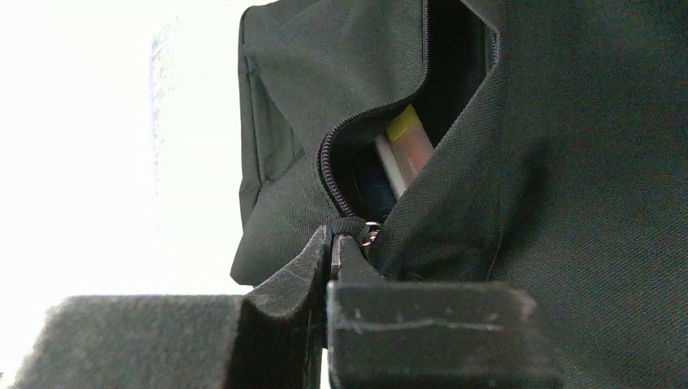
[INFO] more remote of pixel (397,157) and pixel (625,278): pixel (397,157)
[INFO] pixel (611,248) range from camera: 15.0 cm
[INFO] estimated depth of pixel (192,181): 60.5 cm
